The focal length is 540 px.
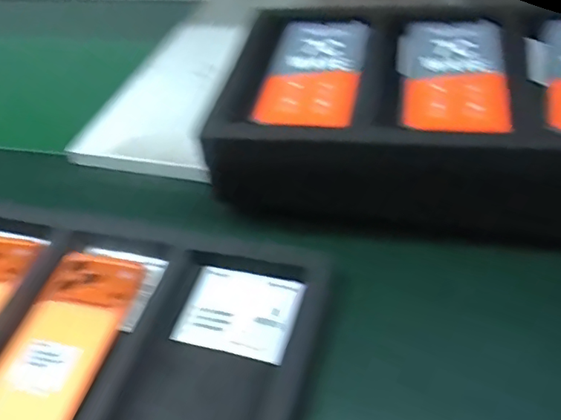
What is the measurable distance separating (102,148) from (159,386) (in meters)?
0.308

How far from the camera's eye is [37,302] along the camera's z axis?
43.8cm

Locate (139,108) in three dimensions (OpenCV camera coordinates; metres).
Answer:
(-0.164, -0.118, 0.629)

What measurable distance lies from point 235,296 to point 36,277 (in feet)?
0.560

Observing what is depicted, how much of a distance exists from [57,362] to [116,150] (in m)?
0.268

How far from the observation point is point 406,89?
44.6cm

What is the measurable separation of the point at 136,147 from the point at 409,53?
30.8 cm

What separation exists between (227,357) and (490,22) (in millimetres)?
372

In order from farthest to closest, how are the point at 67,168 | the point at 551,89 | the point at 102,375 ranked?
the point at 67,168, the point at 551,89, the point at 102,375

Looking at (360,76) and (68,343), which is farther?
(360,76)

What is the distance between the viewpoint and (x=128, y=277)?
0.451 metres

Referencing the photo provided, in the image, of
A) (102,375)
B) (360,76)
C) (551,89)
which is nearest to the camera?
(102,375)

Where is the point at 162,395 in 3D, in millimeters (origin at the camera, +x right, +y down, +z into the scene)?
(-83, 131, 379)

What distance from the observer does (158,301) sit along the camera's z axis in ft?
1.378

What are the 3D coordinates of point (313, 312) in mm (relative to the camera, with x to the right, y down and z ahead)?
(24, 75, 396)

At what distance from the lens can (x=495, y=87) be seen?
435 mm

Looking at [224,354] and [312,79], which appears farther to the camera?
[312,79]

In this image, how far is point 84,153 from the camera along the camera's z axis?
59.2cm

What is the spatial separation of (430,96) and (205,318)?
244 millimetres

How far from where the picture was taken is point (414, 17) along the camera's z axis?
51.9 centimetres

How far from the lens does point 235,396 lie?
0.369m

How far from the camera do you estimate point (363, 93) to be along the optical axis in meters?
0.451

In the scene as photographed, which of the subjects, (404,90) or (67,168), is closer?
(404,90)
